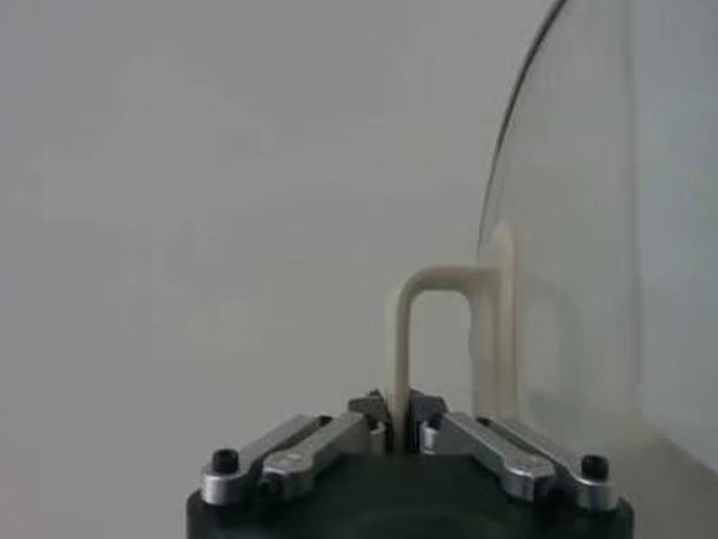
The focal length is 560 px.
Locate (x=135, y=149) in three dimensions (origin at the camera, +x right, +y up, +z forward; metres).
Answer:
(-0.230, 0.124, 0.582)

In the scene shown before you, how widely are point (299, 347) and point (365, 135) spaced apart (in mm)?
230

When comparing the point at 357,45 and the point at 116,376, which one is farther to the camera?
the point at 116,376

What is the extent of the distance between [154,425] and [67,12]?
17.25 inches

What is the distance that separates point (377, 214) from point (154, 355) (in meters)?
0.282

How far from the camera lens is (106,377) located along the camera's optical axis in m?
0.610

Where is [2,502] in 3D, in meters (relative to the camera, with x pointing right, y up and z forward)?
(-0.398, -0.260, 0.634)

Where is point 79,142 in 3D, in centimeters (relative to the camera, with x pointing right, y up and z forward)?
(-29.0, 13.1, 58.4)

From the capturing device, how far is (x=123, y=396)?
611 mm

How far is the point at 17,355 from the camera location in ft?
2.010

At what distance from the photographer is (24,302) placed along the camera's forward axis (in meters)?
0.606

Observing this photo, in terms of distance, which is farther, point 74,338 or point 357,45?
point 74,338

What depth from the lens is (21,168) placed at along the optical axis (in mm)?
591

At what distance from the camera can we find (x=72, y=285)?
601 millimetres

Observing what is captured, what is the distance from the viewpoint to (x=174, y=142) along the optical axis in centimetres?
57.9

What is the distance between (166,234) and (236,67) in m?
0.186

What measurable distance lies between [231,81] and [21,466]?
479 mm

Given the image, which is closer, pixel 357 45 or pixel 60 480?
pixel 357 45

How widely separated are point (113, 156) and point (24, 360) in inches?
9.56

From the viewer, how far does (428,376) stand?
58.9cm

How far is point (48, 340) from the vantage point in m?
0.609
